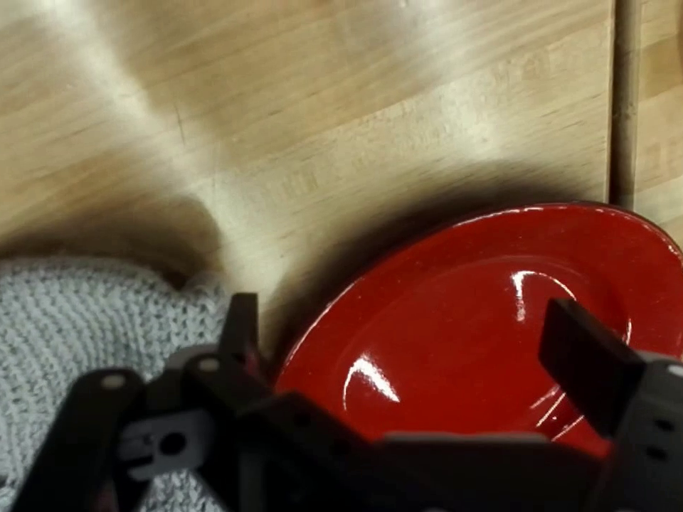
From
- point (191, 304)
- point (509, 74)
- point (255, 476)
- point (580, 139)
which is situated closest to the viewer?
point (255, 476)

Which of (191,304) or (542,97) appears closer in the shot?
(191,304)

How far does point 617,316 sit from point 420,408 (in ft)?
0.422

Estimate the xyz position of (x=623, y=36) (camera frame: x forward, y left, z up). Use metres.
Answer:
(0.240, -0.124, 0.097)

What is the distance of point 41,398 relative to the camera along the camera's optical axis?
225mm

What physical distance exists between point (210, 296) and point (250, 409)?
0.374 ft

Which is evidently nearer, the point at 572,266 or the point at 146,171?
the point at 146,171

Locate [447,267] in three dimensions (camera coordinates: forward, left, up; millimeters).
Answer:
(266, -52, -6)

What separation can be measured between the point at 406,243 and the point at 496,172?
6.1 centimetres

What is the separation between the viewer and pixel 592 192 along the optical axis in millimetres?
280

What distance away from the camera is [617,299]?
308 mm

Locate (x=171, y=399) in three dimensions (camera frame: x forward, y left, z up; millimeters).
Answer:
(108, 36, -30)

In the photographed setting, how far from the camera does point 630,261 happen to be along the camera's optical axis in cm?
28.4

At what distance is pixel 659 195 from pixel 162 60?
0.260 metres

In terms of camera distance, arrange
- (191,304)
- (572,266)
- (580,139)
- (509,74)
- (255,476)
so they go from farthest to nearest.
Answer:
1. (572,266)
2. (580,139)
3. (509,74)
4. (191,304)
5. (255,476)

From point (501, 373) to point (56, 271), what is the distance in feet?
0.859

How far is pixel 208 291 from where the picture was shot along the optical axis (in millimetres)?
200

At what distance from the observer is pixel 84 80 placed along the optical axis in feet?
0.610

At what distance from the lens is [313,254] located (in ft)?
0.833

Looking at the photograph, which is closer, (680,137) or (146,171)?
(146,171)

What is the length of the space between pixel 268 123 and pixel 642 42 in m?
0.169

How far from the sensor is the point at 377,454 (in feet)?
0.269

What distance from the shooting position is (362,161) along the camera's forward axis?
235mm
